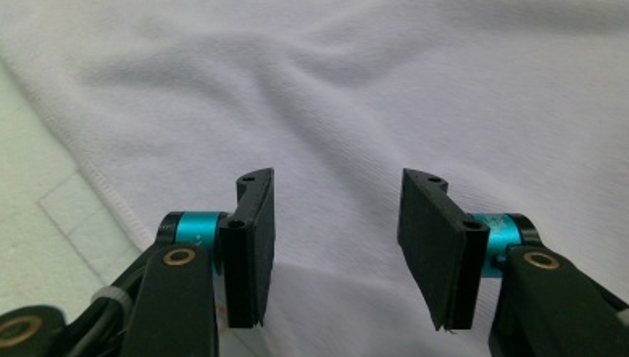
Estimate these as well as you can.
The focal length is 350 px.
- the spot at (94, 191) or the spot at (242, 218) farther away: The spot at (94, 191).
- front-most of the spot at (73, 2), the spot at (168, 168): The spot at (168, 168).
- the spot at (494, 104) vs the spot at (462, 228) farther: The spot at (494, 104).
- distance between the spot at (202, 78) and the spot at (94, 191): 7.5 cm.
- depth of the spot at (202, 78): 17.9 cm.
- Euclidean the spot at (462, 228)–the spot at (242, 218): 4.6 cm.
